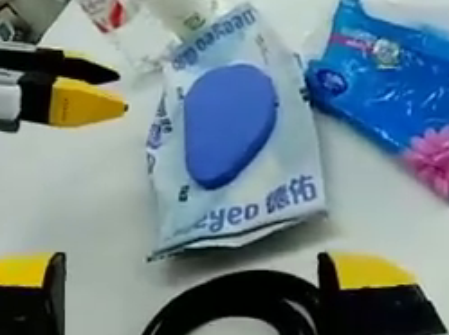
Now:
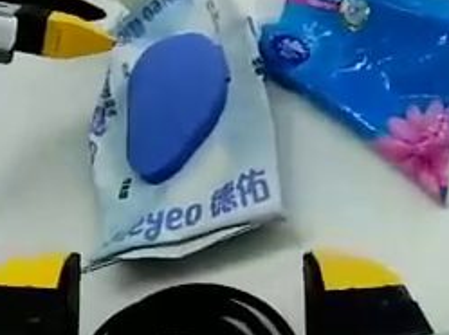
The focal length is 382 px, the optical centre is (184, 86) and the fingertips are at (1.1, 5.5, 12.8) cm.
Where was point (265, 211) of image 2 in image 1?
[313, 208]
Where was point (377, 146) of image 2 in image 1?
[401, 159]
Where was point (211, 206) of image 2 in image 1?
[267, 204]
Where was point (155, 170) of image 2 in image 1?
[214, 177]
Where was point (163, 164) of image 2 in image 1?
[221, 172]
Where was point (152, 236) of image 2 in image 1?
[216, 229]
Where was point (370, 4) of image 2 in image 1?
[399, 47]
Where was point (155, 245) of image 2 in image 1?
[218, 236]
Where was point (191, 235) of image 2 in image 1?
[250, 227]
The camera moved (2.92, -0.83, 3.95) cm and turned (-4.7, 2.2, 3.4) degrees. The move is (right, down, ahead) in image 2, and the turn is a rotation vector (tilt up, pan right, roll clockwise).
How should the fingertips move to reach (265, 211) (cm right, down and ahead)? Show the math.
Match in image 1: (313, 208)
Lens distortion: too large to triangulate
Depth: about 15.5 cm
Right of the camera: about 3.5 cm
Down from the camera: about 5.4 cm
Offset = (right, down, depth) - fingertips = (3.5, 5.4, 15.5) - (1.1, 5.5, 12.8) = (2.4, -0.1, 2.7) cm
Between the fingers? no
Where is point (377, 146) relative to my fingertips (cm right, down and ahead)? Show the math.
Match in image 1: (401, 159)
Lens distortion: too large to triangulate
Depth: about 15.2 cm
Right of the camera: about 8.6 cm
Down from the camera: about 2.7 cm
Offset = (right, down, depth) - fingertips = (8.6, 2.7, 15.2) - (1.1, 5.5, 12.8) = (7.5, -2.8, 2.4) cm
Between the fingers? no
